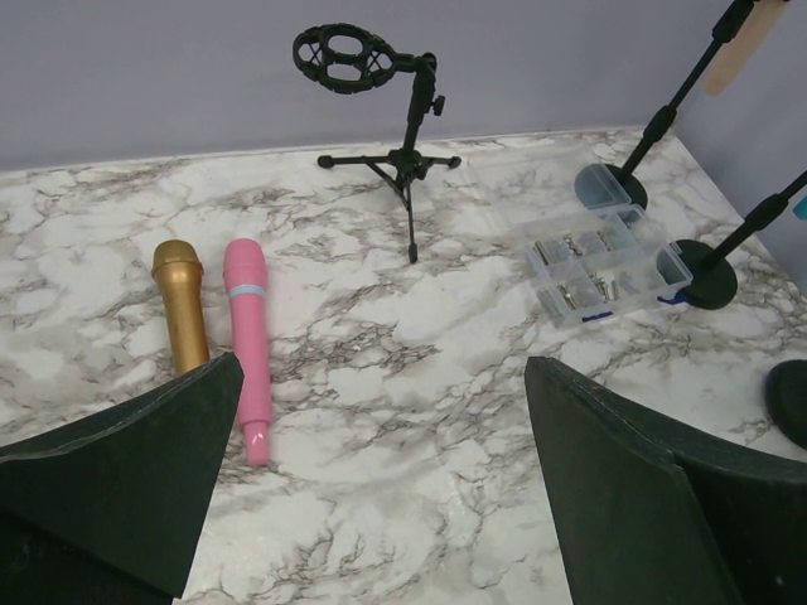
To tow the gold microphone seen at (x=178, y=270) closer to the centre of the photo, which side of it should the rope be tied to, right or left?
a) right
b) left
a
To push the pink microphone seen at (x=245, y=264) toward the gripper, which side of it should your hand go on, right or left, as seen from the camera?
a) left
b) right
a
